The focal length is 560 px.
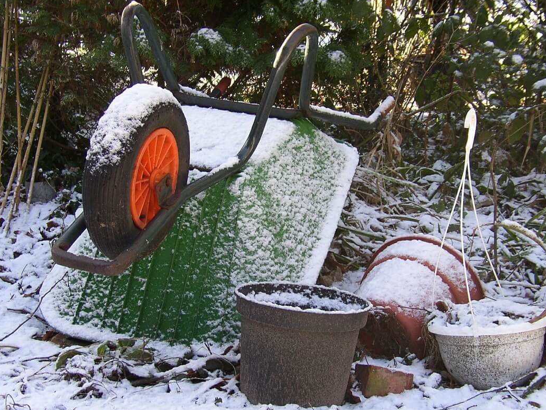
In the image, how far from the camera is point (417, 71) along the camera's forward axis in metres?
3.50

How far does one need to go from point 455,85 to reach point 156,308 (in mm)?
2639

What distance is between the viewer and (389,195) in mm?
3087

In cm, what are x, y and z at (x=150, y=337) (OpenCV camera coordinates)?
(-35, 38, 162)

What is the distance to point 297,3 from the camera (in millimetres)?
2586

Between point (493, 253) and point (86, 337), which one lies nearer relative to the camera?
point (86, 337)

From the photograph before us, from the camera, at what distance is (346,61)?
2703 mm

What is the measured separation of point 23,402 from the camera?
50.8 inches

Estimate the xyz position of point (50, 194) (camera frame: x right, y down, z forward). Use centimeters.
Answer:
(-122, -6, 307)

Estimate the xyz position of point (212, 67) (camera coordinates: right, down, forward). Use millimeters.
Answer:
(-307, -703, 2859)

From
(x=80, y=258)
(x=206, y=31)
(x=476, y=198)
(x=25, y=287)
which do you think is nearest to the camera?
(x=80, y=258)

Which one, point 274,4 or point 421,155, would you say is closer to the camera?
point 274,4

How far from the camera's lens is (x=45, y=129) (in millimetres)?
3232

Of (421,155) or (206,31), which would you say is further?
(421,155)

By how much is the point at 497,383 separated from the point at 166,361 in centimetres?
91

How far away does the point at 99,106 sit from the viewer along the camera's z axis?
10.1ft

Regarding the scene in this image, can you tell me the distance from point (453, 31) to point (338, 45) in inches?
31.3

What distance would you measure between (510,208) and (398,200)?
609 millimetres

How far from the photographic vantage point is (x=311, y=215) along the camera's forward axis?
75.2 inches

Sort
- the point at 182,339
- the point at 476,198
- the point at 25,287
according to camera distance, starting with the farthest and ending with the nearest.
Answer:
the point at 476,198
the point at 25,287
the point at 182,339

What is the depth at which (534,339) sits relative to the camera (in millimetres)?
1507

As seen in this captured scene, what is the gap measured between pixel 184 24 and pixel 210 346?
1.74 m

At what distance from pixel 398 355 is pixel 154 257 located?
0.82 m
